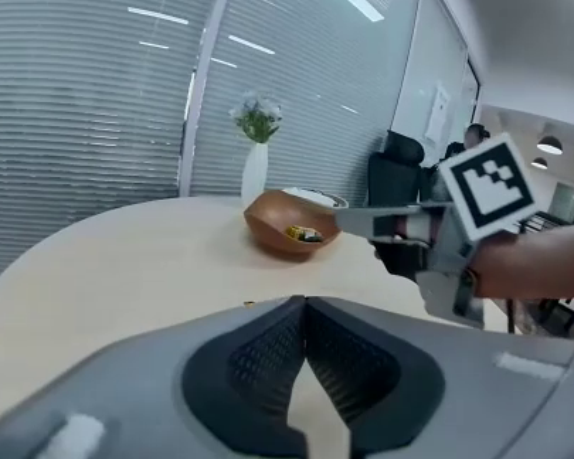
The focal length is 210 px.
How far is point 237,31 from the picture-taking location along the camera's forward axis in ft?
1.699

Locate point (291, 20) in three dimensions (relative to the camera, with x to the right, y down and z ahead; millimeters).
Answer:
(4, -764, 569)

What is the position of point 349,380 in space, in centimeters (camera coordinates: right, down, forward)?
(2.5, 6.4, 8.1)

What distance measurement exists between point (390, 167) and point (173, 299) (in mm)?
1213

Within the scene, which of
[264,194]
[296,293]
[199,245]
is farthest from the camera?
[264,194]

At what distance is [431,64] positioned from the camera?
42.14 inches

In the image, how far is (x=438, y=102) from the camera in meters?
1.305

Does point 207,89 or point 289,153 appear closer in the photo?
point 207,89

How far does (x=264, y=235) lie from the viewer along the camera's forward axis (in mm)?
420

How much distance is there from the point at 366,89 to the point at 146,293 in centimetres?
116.5

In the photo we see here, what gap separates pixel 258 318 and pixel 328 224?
17.80 inches

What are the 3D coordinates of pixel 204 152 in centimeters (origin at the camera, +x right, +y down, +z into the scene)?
(-28.3, -25.6, 67.5)

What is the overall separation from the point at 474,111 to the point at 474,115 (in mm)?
58

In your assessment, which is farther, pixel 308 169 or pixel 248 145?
pixel 308 169

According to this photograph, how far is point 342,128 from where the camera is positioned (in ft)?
3.044

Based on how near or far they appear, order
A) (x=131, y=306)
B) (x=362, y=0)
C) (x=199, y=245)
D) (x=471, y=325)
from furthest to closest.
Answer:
(x=362, y=0) → (x=199, y=245) → (x=131, y=306) → (x=471, y=325)

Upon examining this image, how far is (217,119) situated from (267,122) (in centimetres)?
21.6

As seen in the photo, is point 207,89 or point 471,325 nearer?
point 471,325

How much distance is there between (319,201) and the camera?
593mm

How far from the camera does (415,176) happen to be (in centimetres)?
124.3

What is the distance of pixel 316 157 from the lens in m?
0.933

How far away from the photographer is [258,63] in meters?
0.608

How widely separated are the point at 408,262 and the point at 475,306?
0.263 feet
